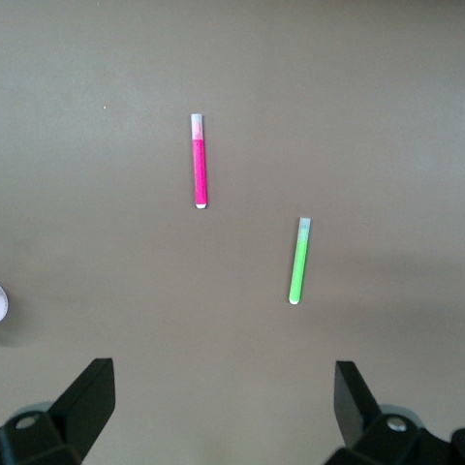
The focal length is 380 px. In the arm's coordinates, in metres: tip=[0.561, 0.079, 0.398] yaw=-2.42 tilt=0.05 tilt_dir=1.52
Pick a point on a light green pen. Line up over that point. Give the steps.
Light green pen: at (299, 262)
Where the gripper would land: (252, 233)
Error right in the image ≈ 0.070 m
Error up in the image ≈ -0.043 m
Image right, in the arm's axes = (cos(yaw), sin(yaw)) = (cos(-2.42), sin(-2.42)) = (-0.751, -0.661)
Image up, in the arm's axes = (-sin(yaw), cos(yaw)) = (0.661, -0.751)
Move = error right × image right + error up × image up = 0.070 × (-0.751, -0.661) + (-0.043) × (0.661, -0.751) = (-0.081, -0.014) m
New position = tip + move = (0.561, 0.079) + (-0.081, -0.014) = (0.480, 0.065) m
Length of the move = √((-0.081)² + (-0.014)²) = 0.082 m
Lined up already (within 0.02 m)? 0.082 ≥ 0.02, so no
